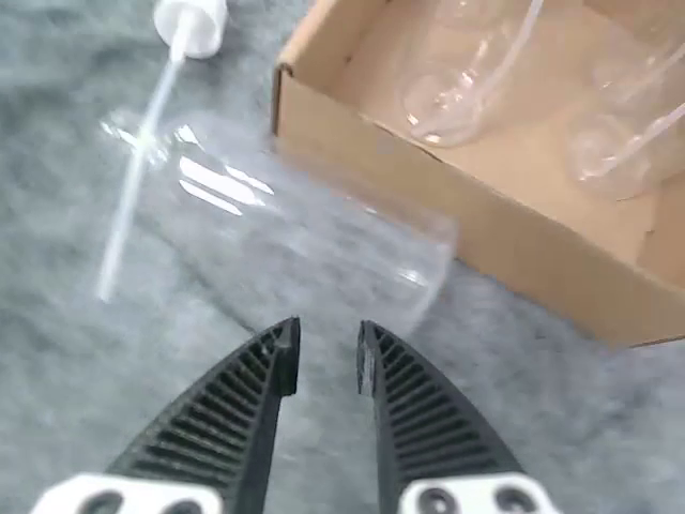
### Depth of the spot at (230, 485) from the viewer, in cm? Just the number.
8.0

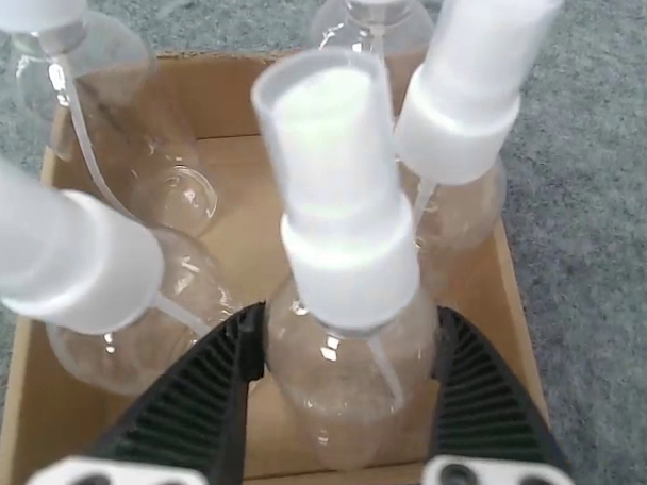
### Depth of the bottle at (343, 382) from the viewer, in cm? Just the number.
10.6

